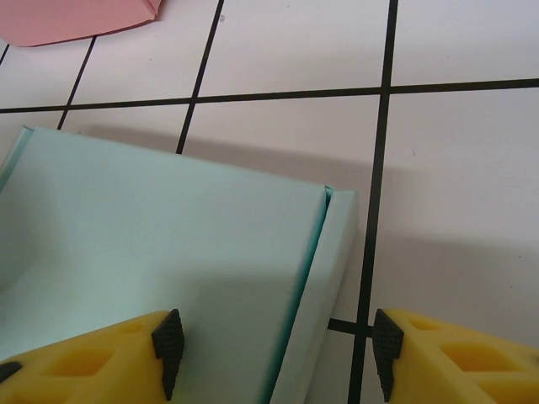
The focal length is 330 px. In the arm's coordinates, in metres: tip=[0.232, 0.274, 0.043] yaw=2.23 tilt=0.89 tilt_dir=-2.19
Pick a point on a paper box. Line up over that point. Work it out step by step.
Paper box: at (152, 244)
Going straight down, the gripper lands at: (276, 328)
Gap right in the image ≈ -0.040 m
Gap up in the image ≈ 0.026 m
Image right, in the arm's axes = (cos(yaw), sin(yaw)) = (cos(2.23), sin(2.23)) = (-0.612, 0.790)
Image up, in the arm's axes = (-sin(yaw), cos(yaw)) = (-0.790, -0.612)
Move = gap right * image right + gap up * image up = -0.040 * (-0.612, 0.790) + 0.026 * (-0.790, -0.612) = (0.004, -0.048) m
Target = tip + move = (0.232, 0.274) + (0.004, -0.048) = (0.236, 0.226) m
Distance to move = sqrt(0.004^2 + (-0.048)^2) = 0.048 m
Already lined up (within 0.02 m)? 0.048 >= 0.02, so no
